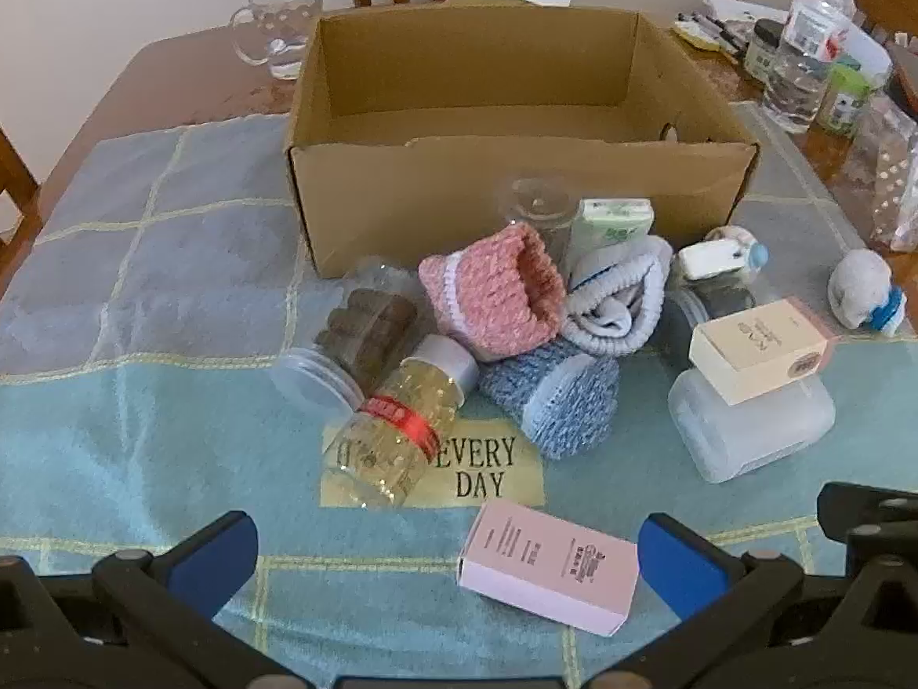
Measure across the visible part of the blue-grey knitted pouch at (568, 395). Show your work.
Real size ≈ 6.3 cm
Edge pixels: (508, 417), (619, 378)
Apparent size = √((619 - 508)² + (417 - 378)²) = 118 px
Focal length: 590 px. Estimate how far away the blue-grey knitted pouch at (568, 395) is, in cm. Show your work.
Depth = focal length · real size / apparent size = 590 · 6.3 / 118 = 31.5 cm
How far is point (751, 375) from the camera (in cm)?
26.9
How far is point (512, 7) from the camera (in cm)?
42.2
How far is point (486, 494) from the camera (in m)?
0.306
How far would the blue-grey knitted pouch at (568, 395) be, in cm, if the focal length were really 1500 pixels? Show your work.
Depth = focal length · real size / apparent size = 1500 · 6.3 / 118 = 80.1 cm
